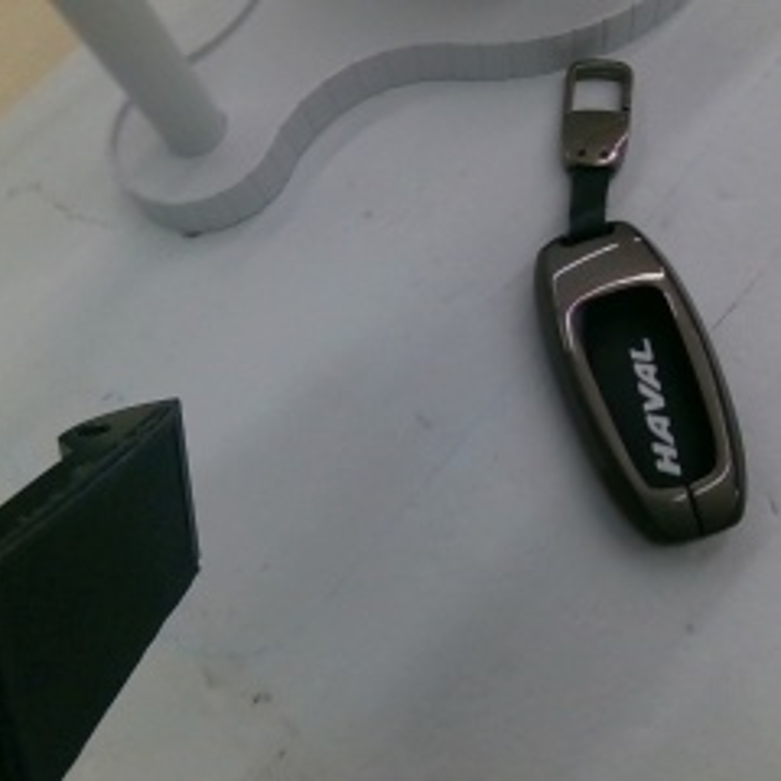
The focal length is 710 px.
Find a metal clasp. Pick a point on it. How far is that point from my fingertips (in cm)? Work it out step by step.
Where the fingertips would meet: at (523, 430), depth ≈ 11.2 cm
Metal clasp: at (593, 125), depth ≈ 21.6 cm
Forward = object depth − fingertip depth = 21.6 − 11.2 = 10.4 cm
Right of the fingertips ≈ 3.2 cm
Down from the fingertips ≈ -8.8 cm
Straight-line distance = √(forward² + right² + down²) = √(10.4² + 3.2² + (-8.8)²) = 14.0 cm
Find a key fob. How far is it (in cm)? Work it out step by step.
Position in the image: (632, 356)
Edge pixels: (587, 242), (704, 535)
Size in the image = √((704 − 587)² + (535 − 242)²) = 315 px
Actual size ≈ 8.2 cm
Distance = focal length × actual size / size in the image = 710 × 8.2 / 315 = 18.5 cm
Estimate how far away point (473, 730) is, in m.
0.173
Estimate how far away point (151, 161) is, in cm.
22.2
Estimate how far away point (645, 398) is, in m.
0.179
